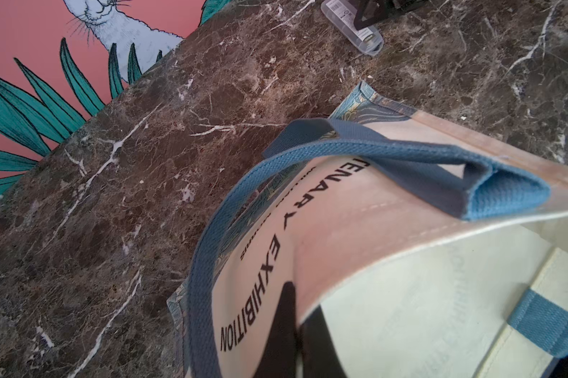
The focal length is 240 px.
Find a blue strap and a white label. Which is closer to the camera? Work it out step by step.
Blue strap: pixel (549, 326), depth ≈ 18.9 cm
White label: pixel (334, 4), depth ≈ 44.4 cm
Compare the depths: 18.9 < 44.4
Closer to the camera: blue strap
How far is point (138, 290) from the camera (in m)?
0.353
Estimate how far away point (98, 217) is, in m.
0.393
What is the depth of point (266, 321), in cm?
9.6
